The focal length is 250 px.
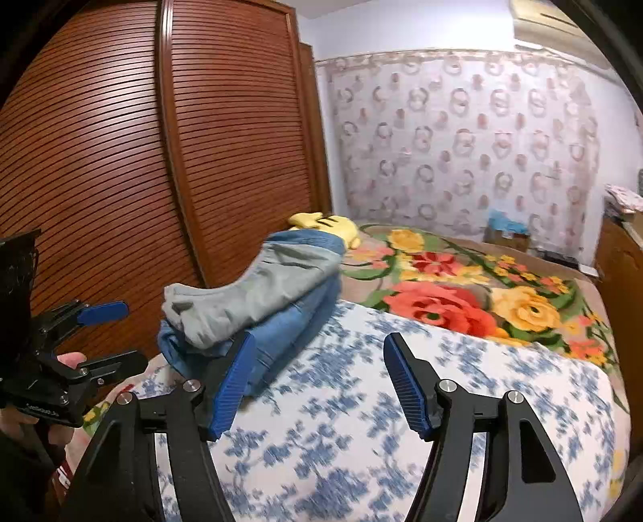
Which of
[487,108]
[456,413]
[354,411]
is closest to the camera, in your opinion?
[456,413]

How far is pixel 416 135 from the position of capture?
164.8 centimetres

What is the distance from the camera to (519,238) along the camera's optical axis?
4.331 ft

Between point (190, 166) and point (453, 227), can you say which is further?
point (453, 227)

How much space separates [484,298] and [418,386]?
0.92 meters

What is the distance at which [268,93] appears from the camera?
0.92 meters

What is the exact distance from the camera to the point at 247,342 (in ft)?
0.37

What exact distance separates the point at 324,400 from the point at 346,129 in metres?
2.24

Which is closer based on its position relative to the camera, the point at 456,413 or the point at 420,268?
the point at 456,413

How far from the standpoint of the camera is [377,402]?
26.6cm

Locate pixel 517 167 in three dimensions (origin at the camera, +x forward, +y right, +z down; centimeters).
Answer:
(127.0, 143.3, -78.6)

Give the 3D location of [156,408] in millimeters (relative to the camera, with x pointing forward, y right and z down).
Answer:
(66, -56, 46)

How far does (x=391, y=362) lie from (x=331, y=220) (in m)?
1.19

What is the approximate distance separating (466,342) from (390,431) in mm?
177

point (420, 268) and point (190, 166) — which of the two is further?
point (420, 268)

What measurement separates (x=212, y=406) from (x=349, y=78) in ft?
7.91

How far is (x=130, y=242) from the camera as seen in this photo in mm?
660

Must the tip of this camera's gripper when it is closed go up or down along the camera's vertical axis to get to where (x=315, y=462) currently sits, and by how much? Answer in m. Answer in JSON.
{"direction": "down", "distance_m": 0.154}

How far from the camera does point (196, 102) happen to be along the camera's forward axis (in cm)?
68.0

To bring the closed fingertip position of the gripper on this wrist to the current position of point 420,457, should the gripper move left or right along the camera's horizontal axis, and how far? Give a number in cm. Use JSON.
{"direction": "right", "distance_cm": 10.4}

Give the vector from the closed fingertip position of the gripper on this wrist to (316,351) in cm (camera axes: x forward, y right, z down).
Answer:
(22.3, -0.3, 7.1)

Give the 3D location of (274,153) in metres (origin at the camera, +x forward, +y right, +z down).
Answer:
(1.062, -0.198, -0.569)

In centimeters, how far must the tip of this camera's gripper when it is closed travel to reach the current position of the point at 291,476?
18.0

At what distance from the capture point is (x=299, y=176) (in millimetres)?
1230

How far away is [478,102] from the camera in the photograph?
48.04 inches

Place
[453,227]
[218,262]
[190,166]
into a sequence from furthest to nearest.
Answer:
1. [453,227]
2. [218,262]
3. [190,166]

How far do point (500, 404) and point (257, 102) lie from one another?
1.21 meters
